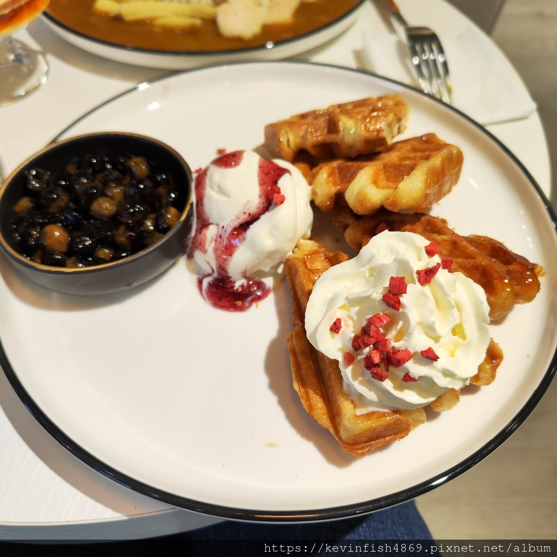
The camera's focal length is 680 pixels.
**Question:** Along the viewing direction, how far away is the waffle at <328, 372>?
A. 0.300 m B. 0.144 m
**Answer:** A.

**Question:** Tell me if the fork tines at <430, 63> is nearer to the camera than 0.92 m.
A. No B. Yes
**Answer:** B.

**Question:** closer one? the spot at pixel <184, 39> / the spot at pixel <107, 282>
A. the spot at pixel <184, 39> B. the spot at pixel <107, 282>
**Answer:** B.

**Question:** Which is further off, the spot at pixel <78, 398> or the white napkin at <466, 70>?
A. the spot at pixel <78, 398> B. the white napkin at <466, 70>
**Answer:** B.

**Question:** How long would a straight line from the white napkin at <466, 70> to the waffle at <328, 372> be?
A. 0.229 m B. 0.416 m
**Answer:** A.

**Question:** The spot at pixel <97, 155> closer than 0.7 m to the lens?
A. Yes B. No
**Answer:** A.

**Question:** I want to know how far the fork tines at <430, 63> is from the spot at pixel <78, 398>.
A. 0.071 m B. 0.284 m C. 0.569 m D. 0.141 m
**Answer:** B.

